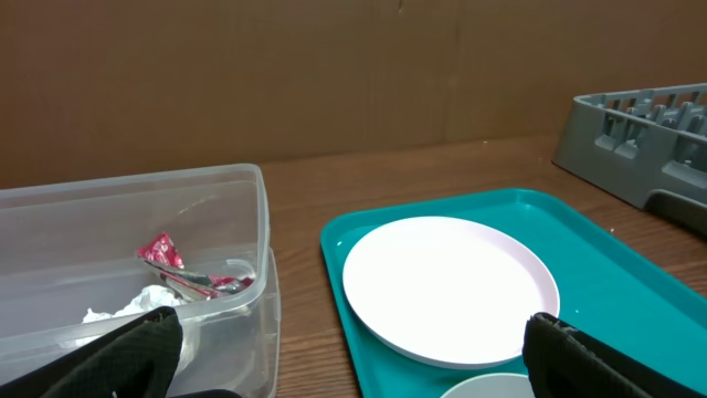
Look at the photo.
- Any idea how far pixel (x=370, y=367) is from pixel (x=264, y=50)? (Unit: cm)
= 44.9
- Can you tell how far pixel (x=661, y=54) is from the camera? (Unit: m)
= 0.673
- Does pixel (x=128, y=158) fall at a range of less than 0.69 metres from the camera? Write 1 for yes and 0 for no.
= 1
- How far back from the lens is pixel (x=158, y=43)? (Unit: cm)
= 48.7
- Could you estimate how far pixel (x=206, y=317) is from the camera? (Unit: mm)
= 187
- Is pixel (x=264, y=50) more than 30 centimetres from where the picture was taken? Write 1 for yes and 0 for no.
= 1
